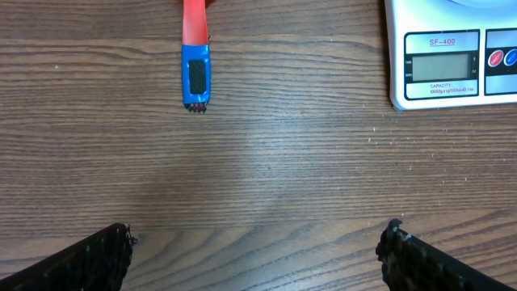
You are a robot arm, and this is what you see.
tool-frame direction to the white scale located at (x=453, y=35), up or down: up
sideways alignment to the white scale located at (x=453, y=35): 16.3 cm to the right
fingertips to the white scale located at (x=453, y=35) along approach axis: 16.6 cm
